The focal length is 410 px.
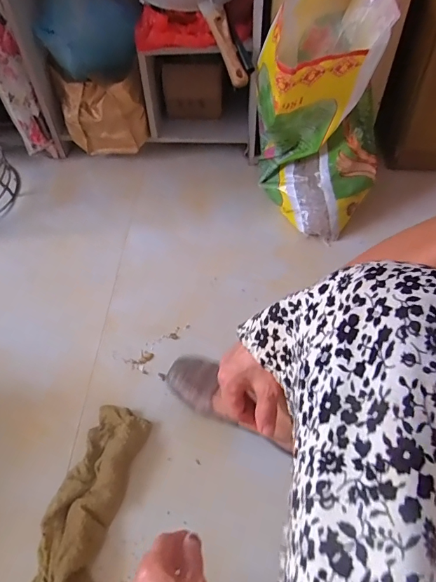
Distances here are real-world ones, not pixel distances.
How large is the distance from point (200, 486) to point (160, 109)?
859 millimetres

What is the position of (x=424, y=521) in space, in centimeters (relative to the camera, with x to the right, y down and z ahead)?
(8.8, 9.7, 18.3)

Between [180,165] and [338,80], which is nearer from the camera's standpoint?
[338,80]

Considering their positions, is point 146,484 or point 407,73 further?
point 407,73

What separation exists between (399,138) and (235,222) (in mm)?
426

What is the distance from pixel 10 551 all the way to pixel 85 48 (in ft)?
3.268

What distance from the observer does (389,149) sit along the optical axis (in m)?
0.947

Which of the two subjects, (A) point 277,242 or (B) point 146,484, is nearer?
(B) point 146,484

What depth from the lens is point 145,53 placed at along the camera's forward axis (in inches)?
34.23

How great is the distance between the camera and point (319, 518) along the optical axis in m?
0.208

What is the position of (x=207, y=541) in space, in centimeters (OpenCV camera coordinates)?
(-1.5, 34.6, 60.3)

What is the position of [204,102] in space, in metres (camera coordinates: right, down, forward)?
(-0.036, -0.501, 1.051)

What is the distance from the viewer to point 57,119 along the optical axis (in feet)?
3.357

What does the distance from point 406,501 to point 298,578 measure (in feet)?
0.225

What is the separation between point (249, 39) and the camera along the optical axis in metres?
0.850

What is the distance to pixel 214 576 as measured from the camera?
0.578 m

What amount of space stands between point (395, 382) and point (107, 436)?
547mm

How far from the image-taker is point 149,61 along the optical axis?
3.005ft

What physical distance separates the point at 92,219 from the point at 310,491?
33.13 inches

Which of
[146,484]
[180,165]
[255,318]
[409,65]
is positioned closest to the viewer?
[255,318]

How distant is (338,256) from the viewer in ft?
2.846

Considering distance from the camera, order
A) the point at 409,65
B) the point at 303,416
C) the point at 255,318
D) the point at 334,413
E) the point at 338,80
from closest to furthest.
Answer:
1. the point at 334,413
2. the point at 303,416
3. the point at 255,318
4. the point at 338,80
5. the point at 409,65

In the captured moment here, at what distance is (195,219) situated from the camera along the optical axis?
978 mm
